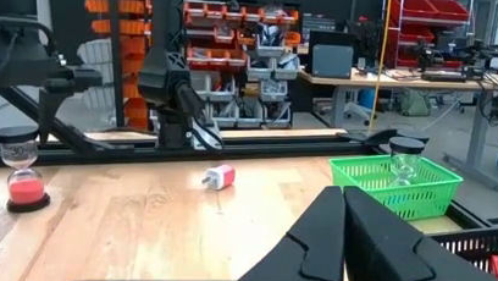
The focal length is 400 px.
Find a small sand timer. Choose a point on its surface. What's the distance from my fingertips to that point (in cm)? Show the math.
Where the fingertips would meet: at (340, 201), depth ≈ 10.9 cm
Small sand timer: at (16, 138), depth ≈ 46.5 cm
Ahead = object depth − fingertip depth = 46.5 − 10.9 = 35.6 cm
Right of the fingertips ≈ -34.9 cm
Down from the fingertips ≈ -1.3 cm
Straight-line distance = √(ahead² + right² + down²) = √(35.6² + (-34.9)² + (-1.3)²) = 49.9 cm
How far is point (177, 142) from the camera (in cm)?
69.0
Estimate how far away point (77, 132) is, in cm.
63.9
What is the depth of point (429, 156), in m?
3.321
